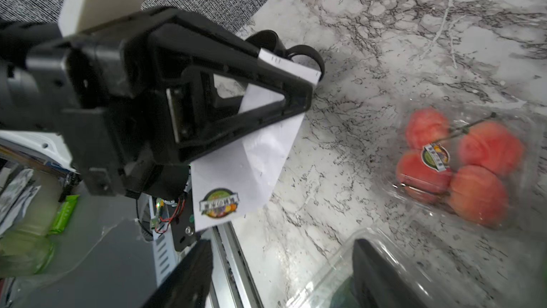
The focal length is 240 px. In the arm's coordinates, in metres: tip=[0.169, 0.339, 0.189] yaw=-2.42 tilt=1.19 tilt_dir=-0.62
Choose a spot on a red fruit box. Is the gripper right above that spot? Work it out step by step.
Red fruit box: at (463, 150)
Spot straight below the gripper: (379, 292)
Gap right in the image ≈ 0.100 m
Gap up in the image ≈ 0.091 m
Image right, in the arm's axes = (cos(yaw), sin(yaw)) = (cos(-2.42), sin(-2.42)) = (-0.751, -0.661)
Image up, in the arm's axes = (-sin(yaw), cos(yaw)) = (0.661, -0.751)
Move = gap right × image right + gap up × image up = 0.100 × (-0.751, -0.661) + 0.091 × (0.661, -0.751) = (-0.015, -0.134) m
Target = tip + move = (0.169, 0.339) + (-0.015, -0.134) = (0.154, 0.205) m
Length of the move = √((-0.015)² + (-0.134)²) = 0.135 m
Lined up (within 0.02 m)? 0.135 ≥ 0.02, so no
